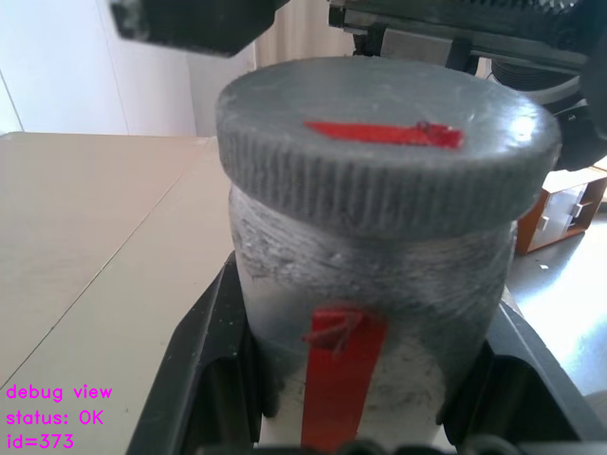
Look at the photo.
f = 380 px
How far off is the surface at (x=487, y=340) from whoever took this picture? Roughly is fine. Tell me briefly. I'd say 62 mm.
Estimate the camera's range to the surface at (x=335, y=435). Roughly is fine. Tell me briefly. The surface at (x=335, y=435) sits about 65 mm away.
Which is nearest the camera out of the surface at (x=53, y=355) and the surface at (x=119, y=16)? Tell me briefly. Closer: the surface at (x=119, y=16)
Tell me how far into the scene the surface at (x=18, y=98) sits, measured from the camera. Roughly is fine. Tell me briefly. 761 mm.
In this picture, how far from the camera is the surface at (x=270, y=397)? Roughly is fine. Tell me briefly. Roughly 66 mm from the viewpoint.
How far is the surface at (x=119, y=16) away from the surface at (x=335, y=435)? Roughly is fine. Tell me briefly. About 98 mm.
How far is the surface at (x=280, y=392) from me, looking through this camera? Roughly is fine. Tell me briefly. I'd say 64 mm.
